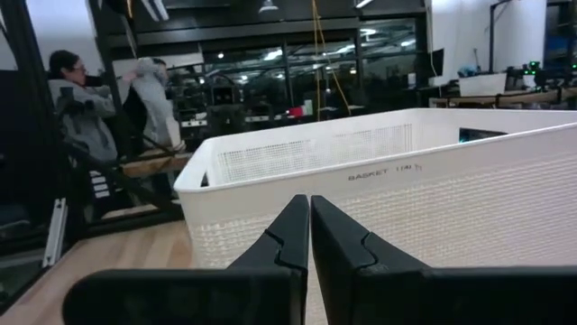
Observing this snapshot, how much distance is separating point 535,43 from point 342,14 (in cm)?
229.1

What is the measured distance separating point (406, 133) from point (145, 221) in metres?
0.633

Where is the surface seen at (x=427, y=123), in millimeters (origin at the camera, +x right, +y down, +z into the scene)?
(214, -60, 449)

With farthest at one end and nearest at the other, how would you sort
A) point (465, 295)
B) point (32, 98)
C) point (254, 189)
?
point (32, 98), point (254, 189), point (465, 295)

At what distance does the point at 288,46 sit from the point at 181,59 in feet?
4.769

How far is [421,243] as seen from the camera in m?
0.202

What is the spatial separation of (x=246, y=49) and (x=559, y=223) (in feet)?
13.671

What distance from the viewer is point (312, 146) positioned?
0.473 meters

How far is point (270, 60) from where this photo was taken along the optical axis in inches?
159.01

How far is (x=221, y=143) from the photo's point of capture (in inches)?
17.26

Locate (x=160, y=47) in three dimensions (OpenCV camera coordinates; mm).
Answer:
(-1672, -1500, 3812)

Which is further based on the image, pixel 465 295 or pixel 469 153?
pixel 469 153

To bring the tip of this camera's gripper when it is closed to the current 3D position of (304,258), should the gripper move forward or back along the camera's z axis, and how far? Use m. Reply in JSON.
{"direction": "back", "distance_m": 0.047}

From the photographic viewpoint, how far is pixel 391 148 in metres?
0.488

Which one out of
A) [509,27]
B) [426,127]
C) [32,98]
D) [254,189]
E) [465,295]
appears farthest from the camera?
[509,27]

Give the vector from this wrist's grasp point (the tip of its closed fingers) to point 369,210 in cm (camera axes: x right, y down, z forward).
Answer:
(4.1, 1.2, 7.8)

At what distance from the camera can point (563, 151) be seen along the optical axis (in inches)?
8.00

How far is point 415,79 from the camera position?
354.8 cm

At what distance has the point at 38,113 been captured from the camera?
2.063ft

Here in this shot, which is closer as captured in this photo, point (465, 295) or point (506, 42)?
point (465, 295)

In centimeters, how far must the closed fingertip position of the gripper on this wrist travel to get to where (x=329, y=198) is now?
7.3

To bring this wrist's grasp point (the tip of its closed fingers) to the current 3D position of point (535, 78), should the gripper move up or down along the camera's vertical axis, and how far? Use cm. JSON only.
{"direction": "up", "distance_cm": 68.6}

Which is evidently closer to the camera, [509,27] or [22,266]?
[22,266]

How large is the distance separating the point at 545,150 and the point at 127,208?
2.759 feet

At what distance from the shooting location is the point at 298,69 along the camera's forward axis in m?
4.037

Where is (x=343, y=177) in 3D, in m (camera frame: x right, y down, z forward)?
(0.034, 0.009, 0.179)

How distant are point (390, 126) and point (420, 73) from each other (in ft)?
11.502
